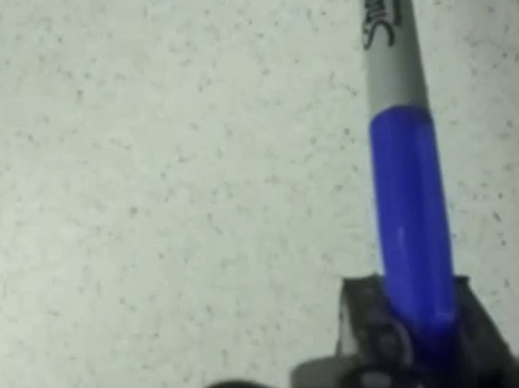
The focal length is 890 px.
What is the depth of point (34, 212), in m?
0.31
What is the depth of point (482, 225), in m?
0.25
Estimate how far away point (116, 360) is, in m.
0.30
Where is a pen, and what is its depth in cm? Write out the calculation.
Pixel: (405, 162)
Endpoints: (369, 107), (428, 100)
Size in pixels = √((428 − 369)² + (107 − 100)²) = 59 px
Actual size ≈ 1.1 cm
Distance from the camera = focal length × actual size / size in pixels = 890 × 1.1 / 59 = 16.6 cm
